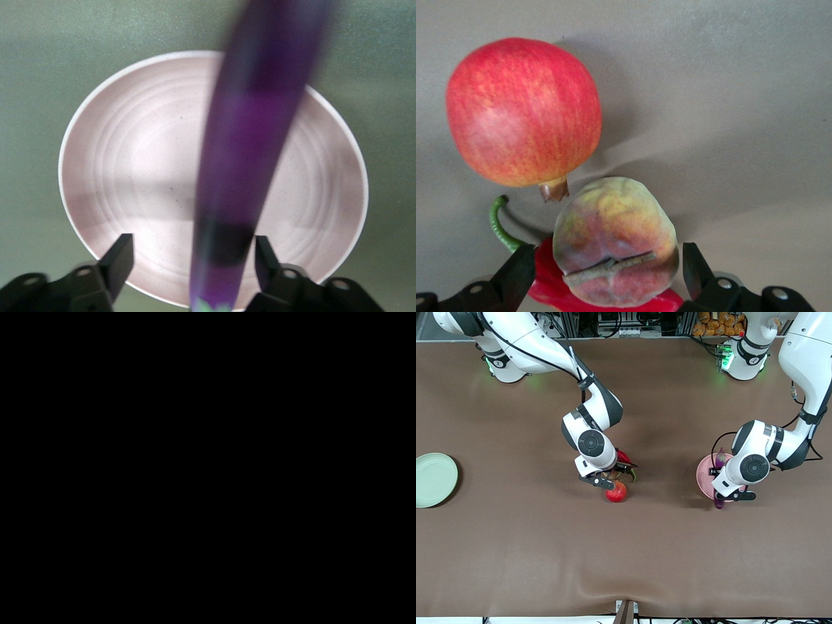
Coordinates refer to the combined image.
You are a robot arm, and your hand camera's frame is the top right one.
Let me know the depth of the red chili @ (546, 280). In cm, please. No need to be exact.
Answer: 18 centimeters
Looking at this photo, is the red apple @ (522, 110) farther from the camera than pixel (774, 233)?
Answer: no
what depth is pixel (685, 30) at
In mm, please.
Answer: 154 millimeters
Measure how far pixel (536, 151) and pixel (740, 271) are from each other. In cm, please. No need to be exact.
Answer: 19 centimeters
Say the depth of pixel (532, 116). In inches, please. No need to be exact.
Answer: 4 inches
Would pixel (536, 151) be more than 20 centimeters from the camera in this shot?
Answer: no
